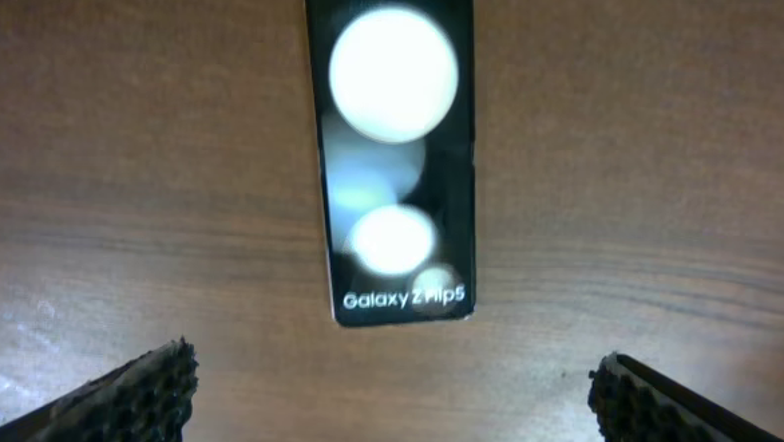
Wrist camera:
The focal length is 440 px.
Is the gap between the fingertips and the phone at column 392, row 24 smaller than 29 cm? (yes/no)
Yes
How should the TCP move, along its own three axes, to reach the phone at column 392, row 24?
Left: 0.4 cm, up: 6.6 cm, forward: 13.1 cm
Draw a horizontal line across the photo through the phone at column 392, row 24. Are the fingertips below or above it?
Below
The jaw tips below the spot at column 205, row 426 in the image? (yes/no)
No
